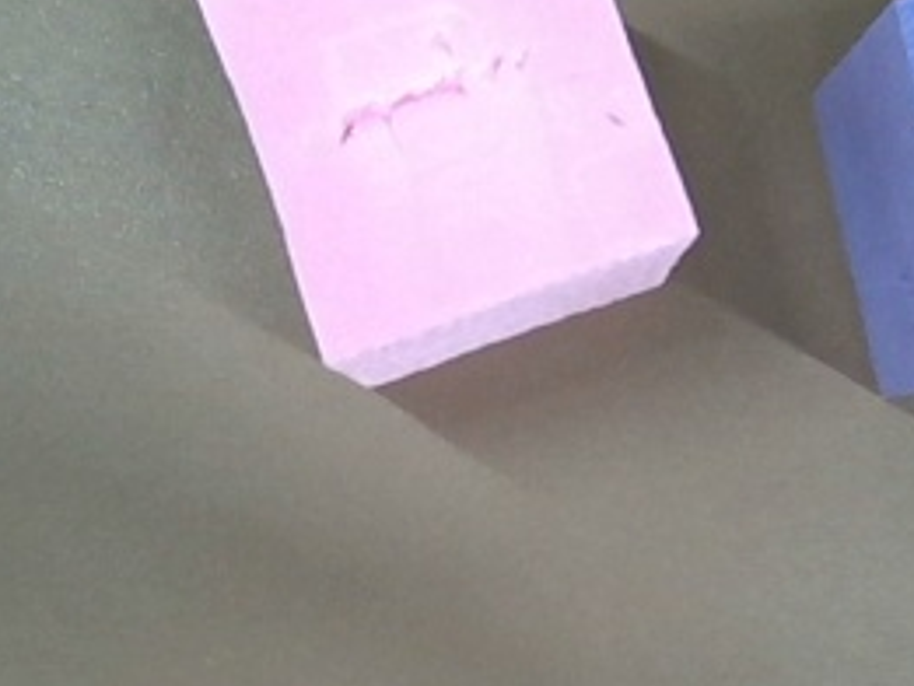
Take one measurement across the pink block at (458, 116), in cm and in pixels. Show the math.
Actual span ≈ 5.6 cm
Endpoints: (269, 182), (630, 58)
Span in the image = √((630 - 269)² + (182 - 58)²) = 382 px
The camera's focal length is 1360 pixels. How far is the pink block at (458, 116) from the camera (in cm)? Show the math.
Distance = focal length × actual span / span in the image = 1360 × 5.6 / 382 = 19.9 cm
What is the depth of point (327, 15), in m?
0.20
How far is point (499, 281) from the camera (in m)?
0.20
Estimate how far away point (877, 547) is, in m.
0.26
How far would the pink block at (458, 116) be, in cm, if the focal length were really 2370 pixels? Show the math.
Distance = focal length × actual span / span in the image = 2370 × 5.6 / 382 = 34.7 cm
